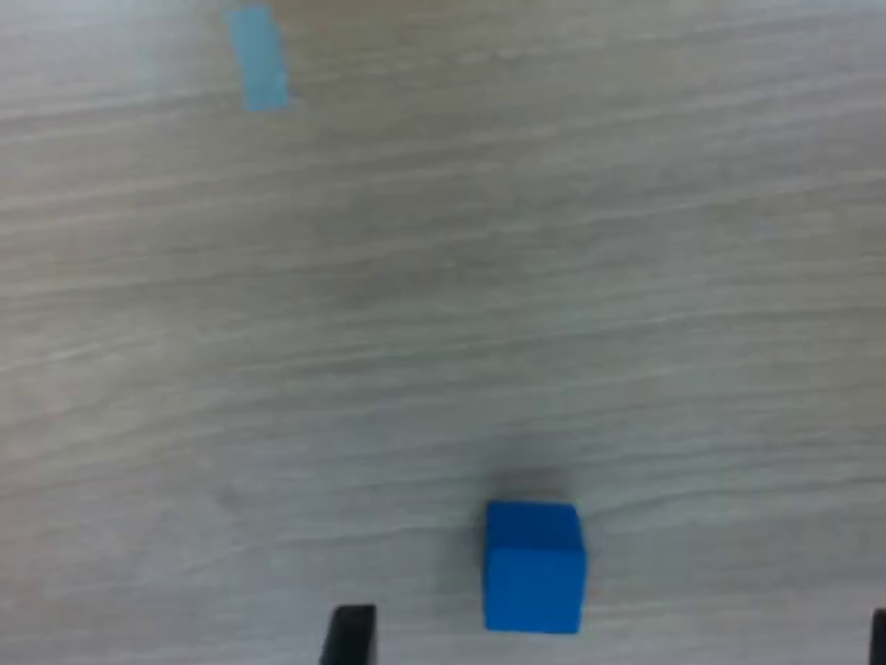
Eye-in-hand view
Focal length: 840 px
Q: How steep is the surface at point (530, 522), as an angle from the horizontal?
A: About 89 deg
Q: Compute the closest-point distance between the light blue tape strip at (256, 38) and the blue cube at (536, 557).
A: About 119 mm
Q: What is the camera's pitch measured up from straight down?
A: About 18 deg
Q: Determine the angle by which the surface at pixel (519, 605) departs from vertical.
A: About 87 deg
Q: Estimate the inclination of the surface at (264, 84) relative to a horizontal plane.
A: About 0 deg
